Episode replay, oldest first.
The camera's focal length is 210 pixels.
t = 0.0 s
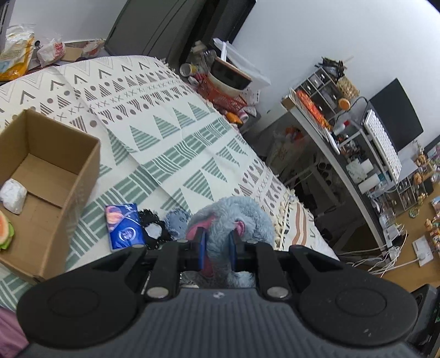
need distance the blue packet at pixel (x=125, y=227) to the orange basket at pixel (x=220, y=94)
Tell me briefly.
They're about 57.2 cm apart.

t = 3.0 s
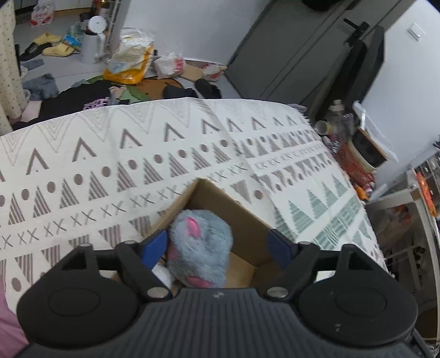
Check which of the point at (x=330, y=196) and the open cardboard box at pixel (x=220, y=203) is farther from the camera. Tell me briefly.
Farther: the point at (x=330, y=196)

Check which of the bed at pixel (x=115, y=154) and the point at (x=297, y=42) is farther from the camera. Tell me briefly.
The more distant is the point at (x=297, y=42).

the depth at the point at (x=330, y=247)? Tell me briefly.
Approximately 39.5 cm.

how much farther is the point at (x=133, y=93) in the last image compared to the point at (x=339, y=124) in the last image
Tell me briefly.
Depth difference is 25.0 cm.

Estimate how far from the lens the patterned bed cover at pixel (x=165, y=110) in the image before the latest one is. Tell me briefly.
It's 52.0 cm away.

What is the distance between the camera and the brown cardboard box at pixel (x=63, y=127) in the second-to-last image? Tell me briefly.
Its depth is about 21.6 cm.

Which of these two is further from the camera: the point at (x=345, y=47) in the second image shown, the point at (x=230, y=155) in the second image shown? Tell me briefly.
The point at (x=345, y=47) in the second image shown is further away.

